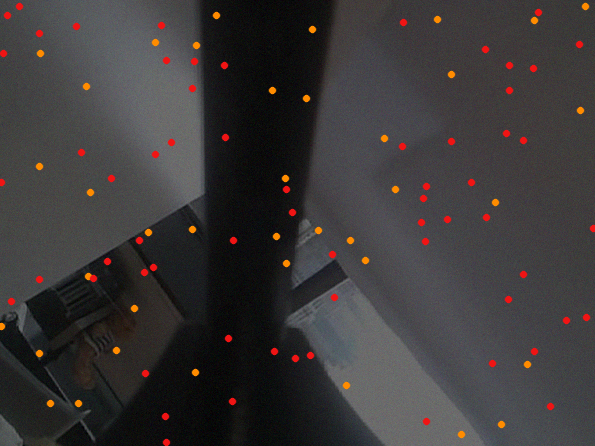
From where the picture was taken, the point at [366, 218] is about sixty-two centimetres away.
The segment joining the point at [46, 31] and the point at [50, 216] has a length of twelve centimetres.
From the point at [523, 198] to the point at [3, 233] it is thirty-four centimetres.
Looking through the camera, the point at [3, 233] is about twenty-five centimetres away.
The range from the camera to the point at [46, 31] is seventeen centimetres.
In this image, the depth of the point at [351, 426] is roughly nine centimetres.
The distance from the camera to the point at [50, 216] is twenty-seven centimetres.
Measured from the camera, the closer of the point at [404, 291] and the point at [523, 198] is the point at [523, 198].
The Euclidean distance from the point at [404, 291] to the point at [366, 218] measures nine centimetres.
